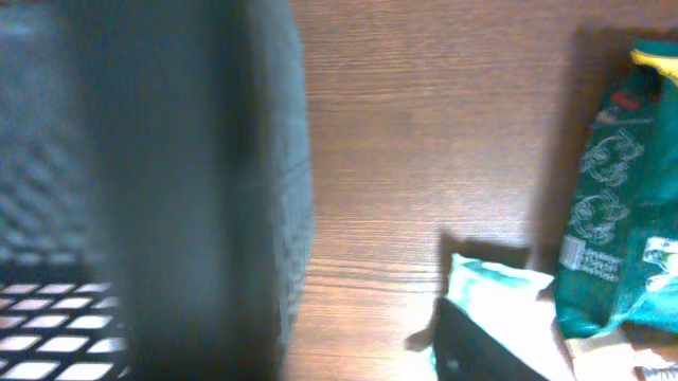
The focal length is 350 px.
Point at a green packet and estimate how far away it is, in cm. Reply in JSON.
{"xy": [618, 271], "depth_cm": 24.1}
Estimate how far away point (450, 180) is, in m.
0.30
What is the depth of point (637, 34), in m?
0.27
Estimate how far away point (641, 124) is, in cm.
23.3
